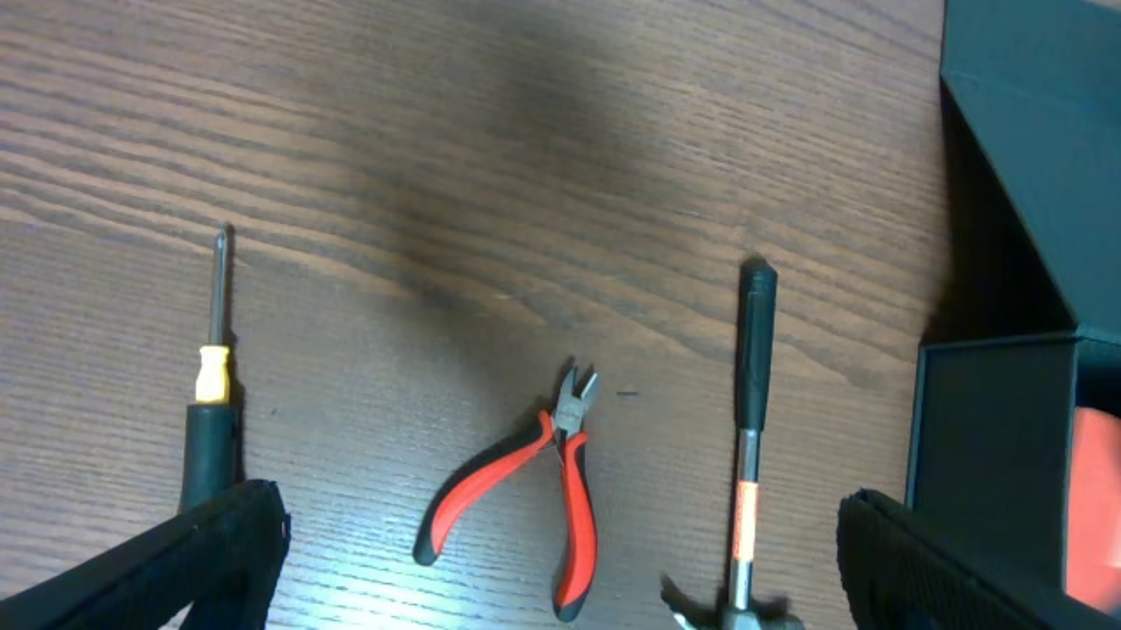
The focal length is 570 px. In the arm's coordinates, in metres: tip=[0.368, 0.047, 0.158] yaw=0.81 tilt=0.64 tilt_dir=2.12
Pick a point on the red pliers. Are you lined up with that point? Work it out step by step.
Red pliers: at (557, 426)
Going straight down, the gripper lands at: (491, 445)
Offset right in the image: about 0.029 m
Offset up in the image: about 0.010 m
Image right, in the arm's axes = (cos(yaw), sin(yaw)) = (cos(0.81), sin(0.81)) = (0.689, 0.724)
Image up, in the arm's axes = (-sin(yaw), cos(yaw)) = (-0.724, 0.689)
Move = offset right * image right + offset up * image up = 0.029 * (0.689, 0.724) + 0.010 * (-0.724, 0.689) = (0.013, 0.028) m
Target = tip + move = (0.368, 0.047) + (0.013, 0.028) = (0.381, 0.075) m
Length of the move = sqrt(0.013^2 + 0.028^2) = 0.031 m
Lined up (within 0.02 m)? 0.031 >= 0.02, so no
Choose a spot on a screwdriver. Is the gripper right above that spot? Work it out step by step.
Screwdriver: at (212, 413)
Going straight down, the gripper lands at: (491, 445)
Offset right in the image: about -0.112 m
Offset up in the image: about 0.013 m
Image right, in the arm's axes = (cos(yaw), sin(yaw)) = (cos(0.81), sin(0.81)) = (0.689, 0.724)
Image up, in the arm's axes = (-sin(yaw), cos(yaw)) = (-0.724, 0.689)
Move = offset right * image right + offset up * image up = -0.112 * (0.689, 0.724) + 0.013 * (-0.724, 0.689) = (-0.087, -0.072) m
Target = tip + move = (0.368, 0.047) + (-0.087, -0.072) = (0.281, -0.025) m
Length of the move = sqrt((-0.087)^2 + (-0.072)^2) = 0.113 m
Lined up (within 0.02 m)? 0.113 >= 0.02, so no
